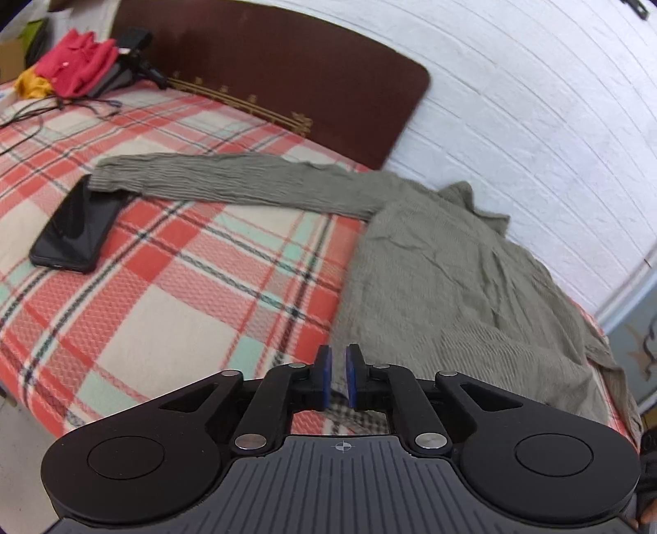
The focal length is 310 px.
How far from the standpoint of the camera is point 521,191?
573 mm

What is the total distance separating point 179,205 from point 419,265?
292 millimetres

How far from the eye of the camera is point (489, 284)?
1.384 ft

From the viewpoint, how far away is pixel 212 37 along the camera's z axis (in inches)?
18.36

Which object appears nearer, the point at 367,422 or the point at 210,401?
the point at 210,401

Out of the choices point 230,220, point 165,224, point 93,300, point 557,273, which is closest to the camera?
point 93,300

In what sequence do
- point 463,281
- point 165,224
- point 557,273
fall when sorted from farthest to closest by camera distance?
point 557,273 > point 463,281 > point 165,224

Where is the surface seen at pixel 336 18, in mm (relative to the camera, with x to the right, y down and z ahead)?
(-10, -504, 437)

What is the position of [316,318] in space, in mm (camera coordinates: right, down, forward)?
(-21, 34, 253)

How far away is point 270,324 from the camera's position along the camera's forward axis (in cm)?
22.7

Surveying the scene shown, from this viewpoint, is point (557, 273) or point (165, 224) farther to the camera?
point (557, 273)

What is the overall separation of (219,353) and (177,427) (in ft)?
0.449

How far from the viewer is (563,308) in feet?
1.547

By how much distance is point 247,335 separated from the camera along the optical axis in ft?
0.689

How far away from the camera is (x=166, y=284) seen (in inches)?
8.14

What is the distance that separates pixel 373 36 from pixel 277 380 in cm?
61.8

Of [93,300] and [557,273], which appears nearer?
[93,300]

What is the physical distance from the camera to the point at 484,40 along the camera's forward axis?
0.408 metres

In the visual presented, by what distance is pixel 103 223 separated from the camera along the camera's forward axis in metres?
0.210

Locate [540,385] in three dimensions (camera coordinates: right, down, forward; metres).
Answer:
(0.239, 0.130, 0.292)

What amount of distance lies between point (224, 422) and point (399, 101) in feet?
1.953

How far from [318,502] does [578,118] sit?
753 millimetres

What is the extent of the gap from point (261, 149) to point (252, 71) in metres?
0.242
